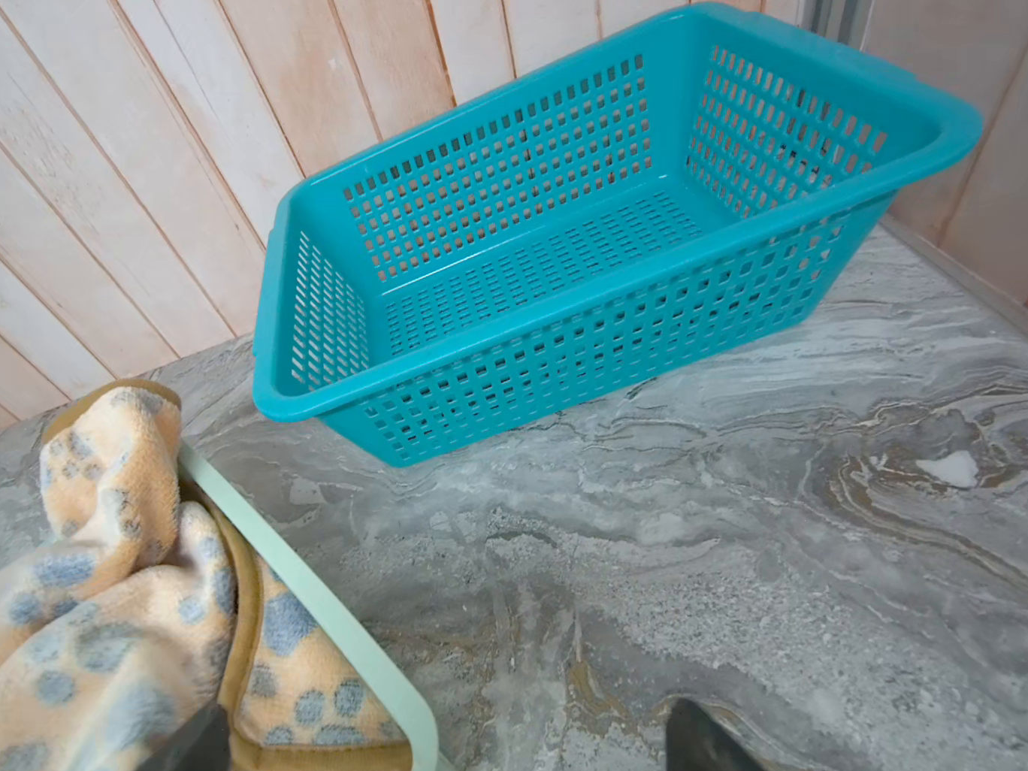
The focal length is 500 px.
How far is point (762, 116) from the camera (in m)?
0.32
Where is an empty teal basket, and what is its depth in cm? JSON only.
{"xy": [539, 373], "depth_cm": 28.0}
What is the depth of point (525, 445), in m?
0.32
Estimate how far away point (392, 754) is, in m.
0.21
